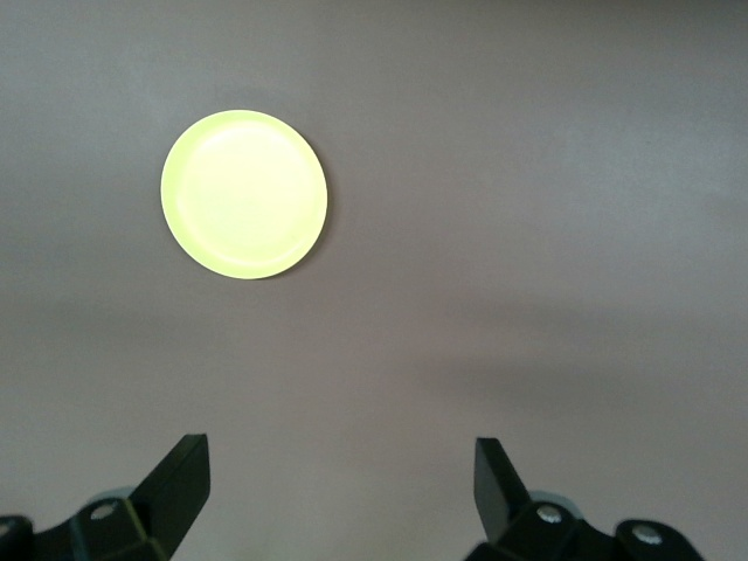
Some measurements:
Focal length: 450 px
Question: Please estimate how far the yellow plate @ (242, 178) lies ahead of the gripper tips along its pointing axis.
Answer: 36.5 cm

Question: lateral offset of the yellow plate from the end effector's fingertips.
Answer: 13.7 cm to the left

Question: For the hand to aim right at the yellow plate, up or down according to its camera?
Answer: up

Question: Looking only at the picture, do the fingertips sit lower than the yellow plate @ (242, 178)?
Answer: yes

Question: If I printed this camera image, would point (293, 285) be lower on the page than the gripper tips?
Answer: no

